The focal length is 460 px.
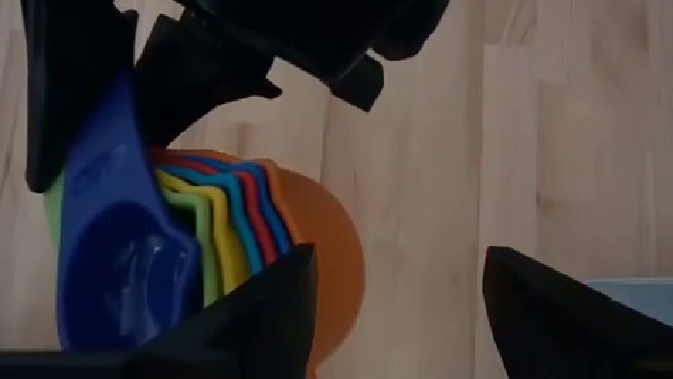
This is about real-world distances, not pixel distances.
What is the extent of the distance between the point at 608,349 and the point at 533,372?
0.076 ft

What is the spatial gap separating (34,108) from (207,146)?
0.29 m

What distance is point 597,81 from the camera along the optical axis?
38.4 centimetres

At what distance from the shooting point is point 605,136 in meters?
0.38

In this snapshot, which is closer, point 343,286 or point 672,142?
point 343,286

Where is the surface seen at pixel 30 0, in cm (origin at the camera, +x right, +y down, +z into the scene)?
(-8.2, -5.1, 12.7)

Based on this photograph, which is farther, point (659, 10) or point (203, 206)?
point (659, 10)

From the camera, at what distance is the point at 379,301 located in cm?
38.6

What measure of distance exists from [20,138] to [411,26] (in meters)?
0.48

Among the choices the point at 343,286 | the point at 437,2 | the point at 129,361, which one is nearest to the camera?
the point at 129,361

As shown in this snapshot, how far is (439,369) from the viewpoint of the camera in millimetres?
369

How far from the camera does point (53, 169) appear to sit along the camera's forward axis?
15.6 centimetres

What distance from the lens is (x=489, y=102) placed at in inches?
15.63

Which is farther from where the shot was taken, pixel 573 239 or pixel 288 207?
pixel 573 239

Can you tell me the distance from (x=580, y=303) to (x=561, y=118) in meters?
0.36

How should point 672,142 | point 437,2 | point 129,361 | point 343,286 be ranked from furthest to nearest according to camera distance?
1. point 672,142
2. point 343,286
3. point 437,2
4. point 129,361

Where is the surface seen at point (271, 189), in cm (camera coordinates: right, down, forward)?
(-1.8, 0.0, 12.8)

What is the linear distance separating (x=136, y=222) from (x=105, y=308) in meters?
0.03

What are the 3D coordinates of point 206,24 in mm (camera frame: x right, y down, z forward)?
(-45, -57, 161)

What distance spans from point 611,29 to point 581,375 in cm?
42.0

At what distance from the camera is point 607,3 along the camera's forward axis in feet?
1.29

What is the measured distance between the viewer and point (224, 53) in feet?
0.51

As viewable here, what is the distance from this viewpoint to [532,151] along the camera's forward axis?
15.13 inches
